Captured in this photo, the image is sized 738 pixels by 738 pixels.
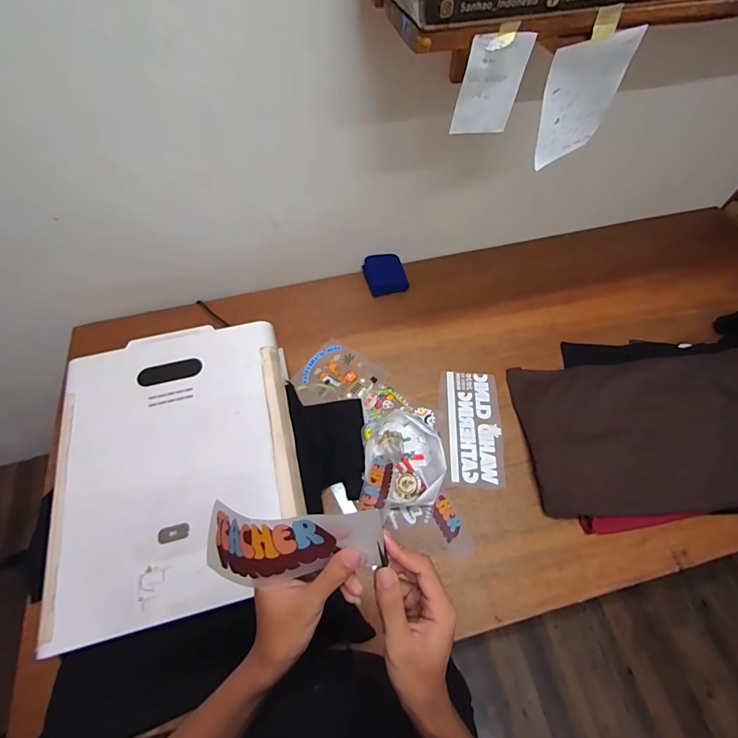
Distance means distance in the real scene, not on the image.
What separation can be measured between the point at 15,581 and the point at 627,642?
6.166ft

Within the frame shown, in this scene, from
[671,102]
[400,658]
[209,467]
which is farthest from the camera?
[671,102]

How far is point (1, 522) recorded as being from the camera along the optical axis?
4.911 ft

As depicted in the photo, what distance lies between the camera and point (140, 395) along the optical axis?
0.729m

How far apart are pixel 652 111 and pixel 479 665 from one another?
172.6 centimetres

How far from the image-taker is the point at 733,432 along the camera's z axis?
74.9 cm

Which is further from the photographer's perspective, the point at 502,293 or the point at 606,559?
the point at 502,293

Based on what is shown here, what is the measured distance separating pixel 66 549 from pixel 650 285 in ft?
4.932

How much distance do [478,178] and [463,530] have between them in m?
0.848

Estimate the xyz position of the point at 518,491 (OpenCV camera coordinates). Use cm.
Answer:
(32.0, 26.2, 81.8)

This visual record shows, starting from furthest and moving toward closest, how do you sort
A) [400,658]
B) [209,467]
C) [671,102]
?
[671,102] > [209,467] > [400,658]

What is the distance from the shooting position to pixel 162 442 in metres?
0.691

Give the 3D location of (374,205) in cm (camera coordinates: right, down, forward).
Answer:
(1.3, -43.1, 100.4)

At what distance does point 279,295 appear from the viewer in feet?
3.569

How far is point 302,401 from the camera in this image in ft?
2.973

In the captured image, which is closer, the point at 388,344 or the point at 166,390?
the point at 166,390

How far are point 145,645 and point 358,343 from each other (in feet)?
2.392

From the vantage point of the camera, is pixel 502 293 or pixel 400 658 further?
pixel 502 293

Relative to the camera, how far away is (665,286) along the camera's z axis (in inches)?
44.24

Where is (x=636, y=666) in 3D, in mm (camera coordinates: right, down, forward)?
(924, 1027, 1321)

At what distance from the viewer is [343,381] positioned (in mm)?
944

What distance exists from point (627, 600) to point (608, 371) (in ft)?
3.510

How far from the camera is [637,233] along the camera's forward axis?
121.2 cm
